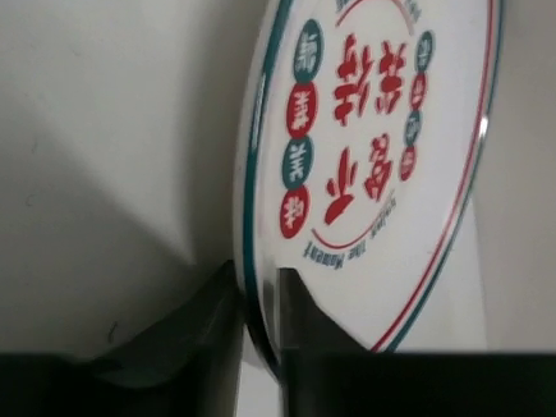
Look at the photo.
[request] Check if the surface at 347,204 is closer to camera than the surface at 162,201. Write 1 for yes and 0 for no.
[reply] 0
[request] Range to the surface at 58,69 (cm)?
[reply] From the viewpoint of this photo, the surface at 58,69 is 9.2 cm away.
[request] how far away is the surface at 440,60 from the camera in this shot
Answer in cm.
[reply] The surface at 440,60 sits 21.6 cm from the camera.
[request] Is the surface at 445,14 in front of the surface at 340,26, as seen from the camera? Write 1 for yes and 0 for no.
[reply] 0
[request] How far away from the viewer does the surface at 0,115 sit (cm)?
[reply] The z-distance from the camera to the surface at 0,115 is 8.6 cm.
